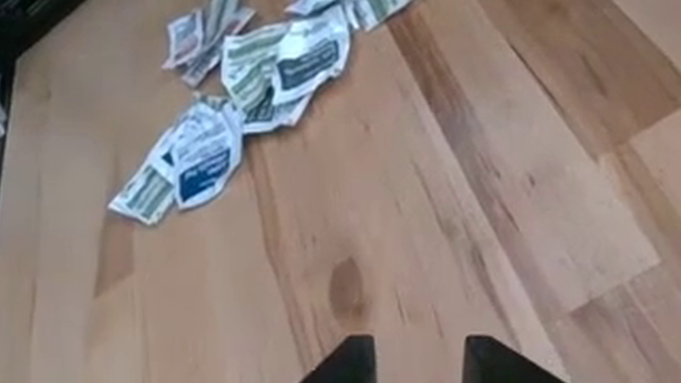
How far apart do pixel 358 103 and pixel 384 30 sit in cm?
4.7

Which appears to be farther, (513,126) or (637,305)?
(513,126)

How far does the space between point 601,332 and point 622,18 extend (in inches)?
5.45

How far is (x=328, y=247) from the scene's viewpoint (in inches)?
12.18

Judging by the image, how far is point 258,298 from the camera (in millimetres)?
316

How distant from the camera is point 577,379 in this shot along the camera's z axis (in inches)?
8.51

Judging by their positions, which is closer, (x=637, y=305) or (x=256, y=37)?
(x=637, y=305)

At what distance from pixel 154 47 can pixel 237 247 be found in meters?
0.230

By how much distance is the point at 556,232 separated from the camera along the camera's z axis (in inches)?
9.83

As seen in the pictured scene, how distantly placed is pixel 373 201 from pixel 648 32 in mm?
131

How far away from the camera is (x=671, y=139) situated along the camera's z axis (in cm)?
24.4

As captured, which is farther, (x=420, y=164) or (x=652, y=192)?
(x=420, y=164)

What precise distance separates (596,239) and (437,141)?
0.298 ft

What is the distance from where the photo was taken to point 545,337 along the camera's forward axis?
23.0cm

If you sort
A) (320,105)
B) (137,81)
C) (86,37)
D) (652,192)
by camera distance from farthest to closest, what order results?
(86,37) → (137,81) → (320,105) → (652,192)

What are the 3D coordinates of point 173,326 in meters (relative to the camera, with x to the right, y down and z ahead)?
(-0.082, 0.067, 0.339)

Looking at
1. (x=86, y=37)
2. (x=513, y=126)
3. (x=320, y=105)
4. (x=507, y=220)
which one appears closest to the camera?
(x=507, y=220)

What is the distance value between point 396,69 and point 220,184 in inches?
4.41

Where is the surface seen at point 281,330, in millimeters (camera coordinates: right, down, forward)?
(-25, 61, 298)

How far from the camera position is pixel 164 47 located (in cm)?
50.4

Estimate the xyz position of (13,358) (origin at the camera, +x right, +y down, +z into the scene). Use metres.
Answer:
(-0.192, 0.099, 0.403)

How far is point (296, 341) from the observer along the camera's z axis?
0.290 meters

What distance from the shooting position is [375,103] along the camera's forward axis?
34.4 cm
